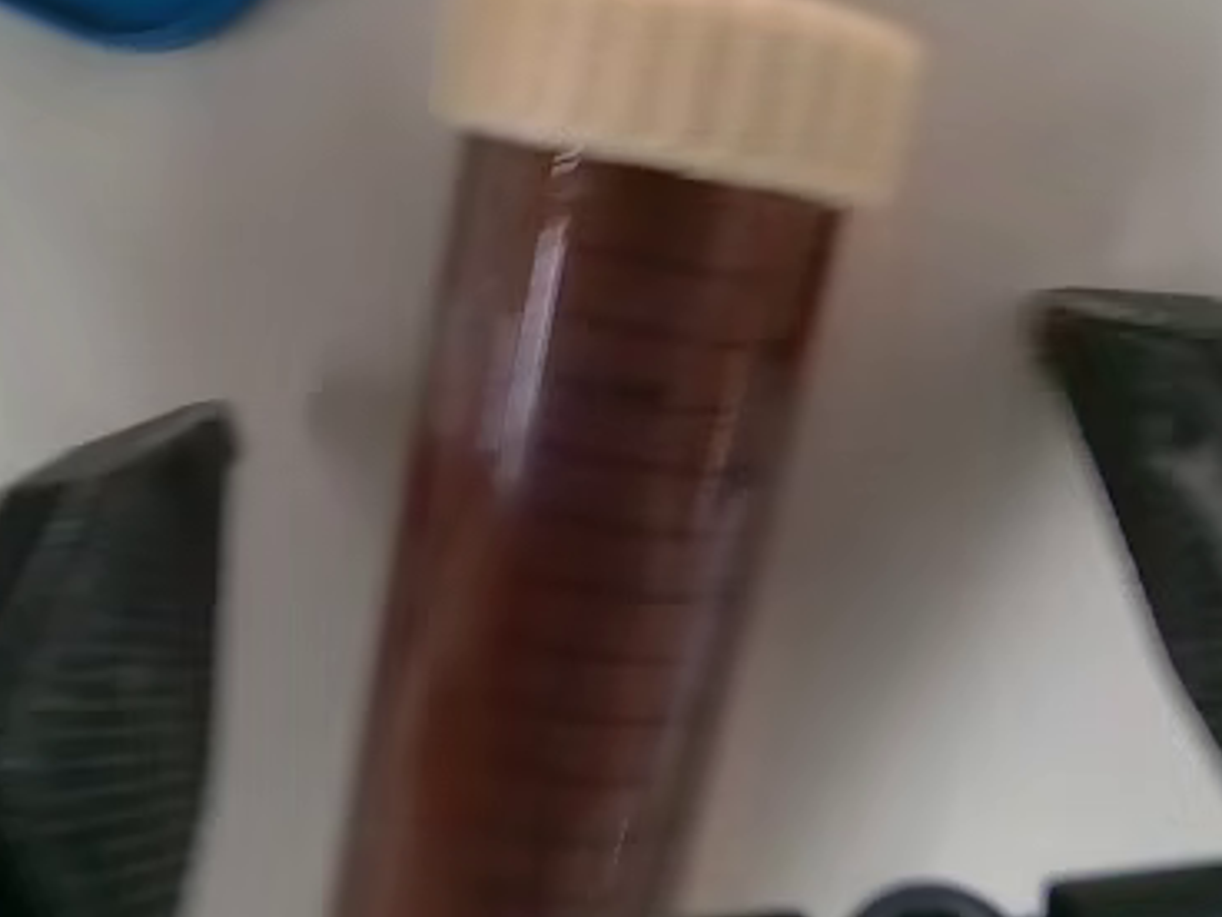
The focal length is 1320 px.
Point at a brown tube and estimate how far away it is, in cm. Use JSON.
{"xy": [625, 307], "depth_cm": 8.5}
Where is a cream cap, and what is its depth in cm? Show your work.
Position in the image: (708, 74)
Endpoints: (446, 24), (912, 116)
Span in the image = √((912 - 446)² + (116 - 24)²) = 475 px
Actual span ≈ 3.1 cm
Distance = focal length × actual span / span in the image = 1320 × 3.1 / 475 = 8.6 cm
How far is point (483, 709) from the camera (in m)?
0.091
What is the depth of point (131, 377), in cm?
11.1
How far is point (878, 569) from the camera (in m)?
0.100
